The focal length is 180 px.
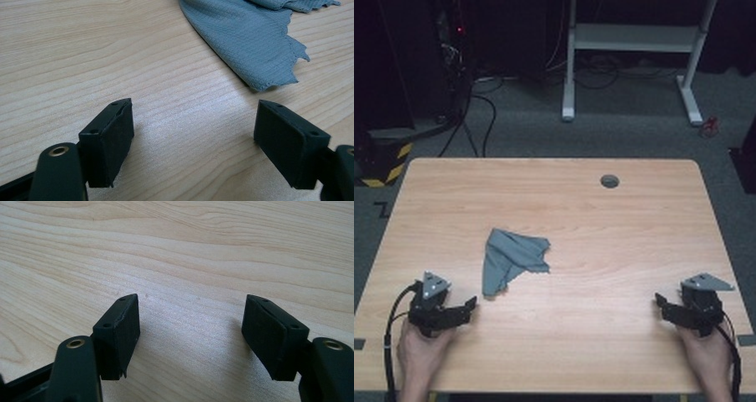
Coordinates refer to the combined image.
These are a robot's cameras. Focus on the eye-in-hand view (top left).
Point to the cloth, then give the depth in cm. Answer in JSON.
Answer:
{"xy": [251, 43], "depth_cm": 12.9}

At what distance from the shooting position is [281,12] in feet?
0.544

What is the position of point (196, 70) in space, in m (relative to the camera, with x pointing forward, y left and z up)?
(0.129, -0.014, 0.021)

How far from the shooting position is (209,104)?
0.116 m

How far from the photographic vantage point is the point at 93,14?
15.7 cm

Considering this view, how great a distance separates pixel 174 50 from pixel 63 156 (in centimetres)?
10.4

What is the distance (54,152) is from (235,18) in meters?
0.142

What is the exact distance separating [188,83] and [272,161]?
68mm

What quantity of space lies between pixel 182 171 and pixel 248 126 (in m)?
0.048

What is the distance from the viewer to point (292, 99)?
120 mm

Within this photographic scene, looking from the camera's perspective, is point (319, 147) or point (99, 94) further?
point (99, 94)

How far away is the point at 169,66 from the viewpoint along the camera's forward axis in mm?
130

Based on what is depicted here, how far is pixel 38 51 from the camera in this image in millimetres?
134

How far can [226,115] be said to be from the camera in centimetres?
11.2

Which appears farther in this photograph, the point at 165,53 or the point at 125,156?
the point at 165,53

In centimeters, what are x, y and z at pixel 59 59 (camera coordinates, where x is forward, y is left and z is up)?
(13.1, 8.5, 3.0)

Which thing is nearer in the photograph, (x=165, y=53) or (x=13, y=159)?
(x=13, y=159)

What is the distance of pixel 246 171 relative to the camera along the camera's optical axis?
0.315 feet
